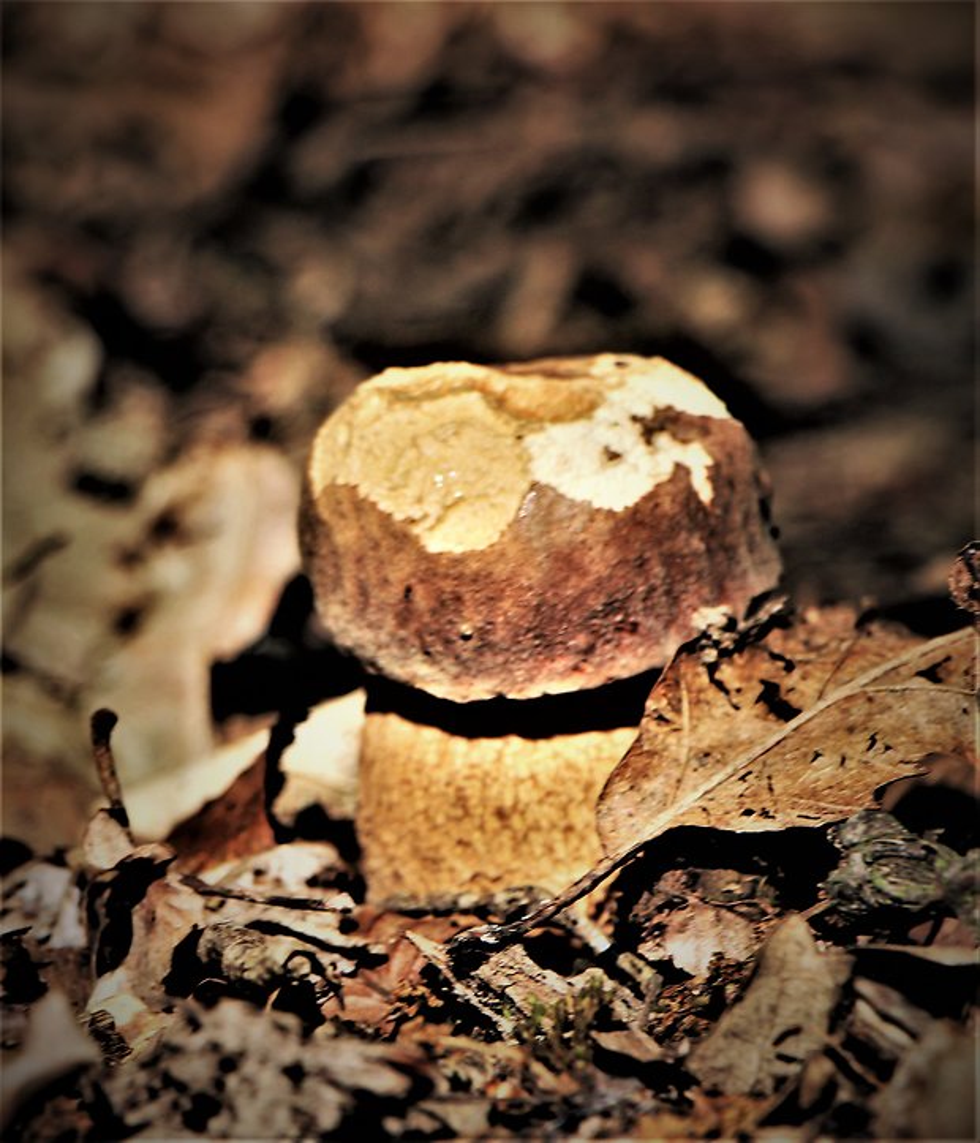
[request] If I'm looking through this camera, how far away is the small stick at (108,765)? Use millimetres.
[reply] About 147 millimetres from the camera.
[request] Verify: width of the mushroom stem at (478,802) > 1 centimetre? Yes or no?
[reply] yes
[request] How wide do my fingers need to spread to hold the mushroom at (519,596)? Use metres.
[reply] About 0.048 metres across.
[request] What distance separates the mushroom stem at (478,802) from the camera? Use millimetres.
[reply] Roughly 147 millimetres.
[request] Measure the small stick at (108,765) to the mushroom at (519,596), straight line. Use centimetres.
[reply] 4.8 centimetres or so.
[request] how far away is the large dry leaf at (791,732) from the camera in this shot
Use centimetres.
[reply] I'd estimate 13.2 centimetres.
